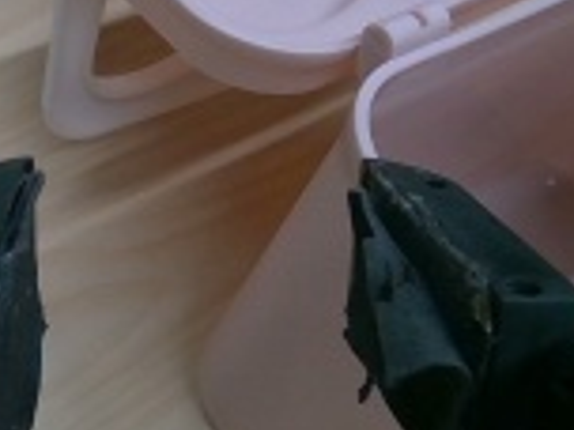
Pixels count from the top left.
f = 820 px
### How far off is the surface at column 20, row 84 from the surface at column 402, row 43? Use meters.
0.17 meters

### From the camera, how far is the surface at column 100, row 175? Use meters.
0.29 meters

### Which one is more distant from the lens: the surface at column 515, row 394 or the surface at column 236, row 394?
The surface at column 236, row 394

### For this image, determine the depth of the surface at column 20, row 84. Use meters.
0.29 meters

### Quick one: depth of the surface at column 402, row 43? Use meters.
0.18 meters

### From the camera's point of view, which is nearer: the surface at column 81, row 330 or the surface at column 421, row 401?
The surface at column 421, row 401

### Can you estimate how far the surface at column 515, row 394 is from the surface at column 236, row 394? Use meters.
0.16 meters

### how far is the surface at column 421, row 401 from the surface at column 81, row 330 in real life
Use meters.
0.18 meters

